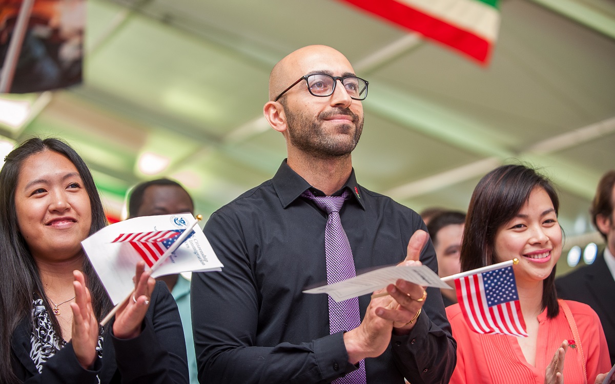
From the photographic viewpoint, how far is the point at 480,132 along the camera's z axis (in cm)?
709

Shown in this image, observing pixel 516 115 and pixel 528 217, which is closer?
pixel 528 217

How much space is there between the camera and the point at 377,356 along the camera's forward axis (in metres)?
2.01

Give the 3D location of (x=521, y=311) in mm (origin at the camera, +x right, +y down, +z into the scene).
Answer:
(834, 464, 2717)

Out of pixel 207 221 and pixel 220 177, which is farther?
pixel 220 177

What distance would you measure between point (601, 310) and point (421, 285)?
5.89ft

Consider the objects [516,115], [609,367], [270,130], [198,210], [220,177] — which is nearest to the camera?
[609,367]

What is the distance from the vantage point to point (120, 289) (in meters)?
1.98

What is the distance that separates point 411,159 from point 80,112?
14.4 feet

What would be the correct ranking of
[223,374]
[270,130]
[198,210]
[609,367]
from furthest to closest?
[198,210], [270,130], [609,367], [223,374]

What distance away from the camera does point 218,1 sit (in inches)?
237

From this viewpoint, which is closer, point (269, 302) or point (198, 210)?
point (269, 302)

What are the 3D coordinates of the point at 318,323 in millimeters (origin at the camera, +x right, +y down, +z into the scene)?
(33, 411, 2180)

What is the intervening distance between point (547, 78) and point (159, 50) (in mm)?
3671

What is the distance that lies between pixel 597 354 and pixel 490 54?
2.44m

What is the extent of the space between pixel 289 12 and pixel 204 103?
226 centimetres

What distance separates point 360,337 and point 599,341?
1.25 m

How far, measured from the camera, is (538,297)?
9.16ft

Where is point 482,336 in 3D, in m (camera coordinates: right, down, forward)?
(0.67, 0.55, 2.67)

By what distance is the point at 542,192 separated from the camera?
2.79 m

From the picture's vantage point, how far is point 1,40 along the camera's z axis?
404 cm

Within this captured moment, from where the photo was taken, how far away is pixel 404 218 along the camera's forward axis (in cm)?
246

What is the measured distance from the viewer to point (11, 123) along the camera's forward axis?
9.47m
